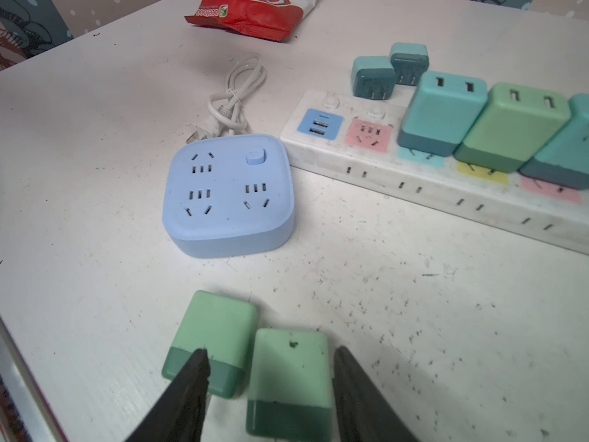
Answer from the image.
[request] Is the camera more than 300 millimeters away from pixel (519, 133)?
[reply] No.
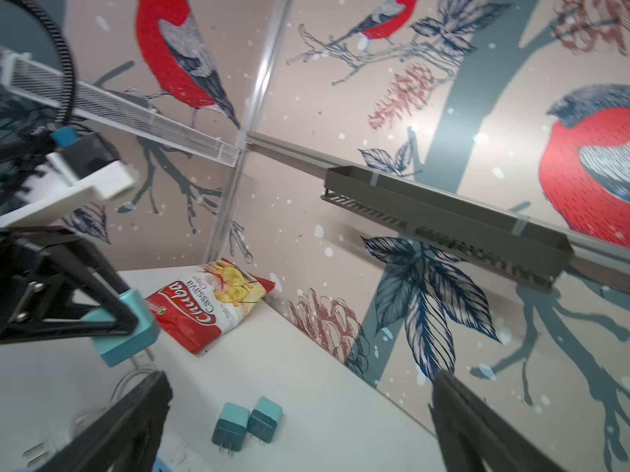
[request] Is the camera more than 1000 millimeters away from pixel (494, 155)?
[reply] No.
